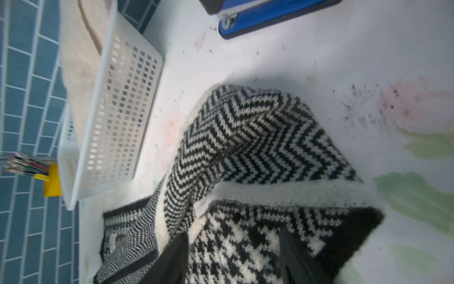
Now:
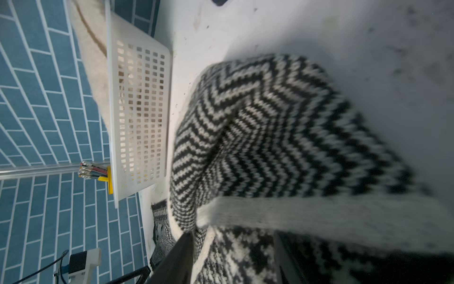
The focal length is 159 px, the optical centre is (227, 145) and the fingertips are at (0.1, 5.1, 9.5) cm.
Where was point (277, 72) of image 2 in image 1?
[282, 103]
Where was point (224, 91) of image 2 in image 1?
[245, 108]
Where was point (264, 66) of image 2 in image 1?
[274, 97]
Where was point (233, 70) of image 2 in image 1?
[250, 94]
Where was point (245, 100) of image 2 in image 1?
[254, 117]
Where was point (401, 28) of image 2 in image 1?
[349, 95]
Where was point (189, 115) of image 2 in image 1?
[207, 121]
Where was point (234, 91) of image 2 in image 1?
[252, 110]
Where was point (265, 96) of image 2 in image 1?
[267, 117]
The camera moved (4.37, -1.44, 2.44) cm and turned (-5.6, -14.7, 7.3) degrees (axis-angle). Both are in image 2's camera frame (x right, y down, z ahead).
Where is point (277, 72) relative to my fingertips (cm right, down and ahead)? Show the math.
In image 1: (282, 103)
Lens distortion: small
Corrected for the turn = (282, 103) rotated by (5.6, 14.7, -7.3) degrees = (328, 68)
Shift in x = 328 − 277 = 51 px
Pixels from centre = 328 − 227 = 101 px
Depth = (focal length × move right − pixels from centre × move ahead) / shift = (159 × 4.37 − 101 × 2.44) / 51 = (694.83 − 246.44) / 51 = 448.39 / 51 = 8.8 cm
Right of the camera ≈ 2.8 cm
Down from the camera ≈ -3.8 cm
From the fingertips = (right, down, depth) − fingertips = (2.8, -3.8, 8.8) − (0.1, 5.1, 9.5) = (2.7, -8.9, -0.7) cm
Is that point where the fingertips would close? no
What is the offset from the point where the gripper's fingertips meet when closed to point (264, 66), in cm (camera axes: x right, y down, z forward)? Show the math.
In image 1: (274, 97)
Lens distortion: small
Corrected for the turn = (274, 97) rotated by (5.6, 14.7, -7.3) degrees = (317, 63)
Shift in x = 317 − 264 = 53 px
Pixels from centre = 317 − 227 = 90 px
Depth = (focal length × move right − pixels from centre × move ahead) / shift = (159 × 4.37 − 90 × 2.44) / 53 = (694.83 − 219.6) / 53 = 475.23 / 53 = 9.0 cm
Right of the camera ≈ 2.0 cm
Down from the camera ≈ -4.1 cm
From the fingertips = (right, down, depth) − fingertips = (2.0, -4.1, 9.0) − (0.1, 5.1, 9.5) = (1.9, -9.2, -0.5) cm
Is that point where the fingertips would close? no
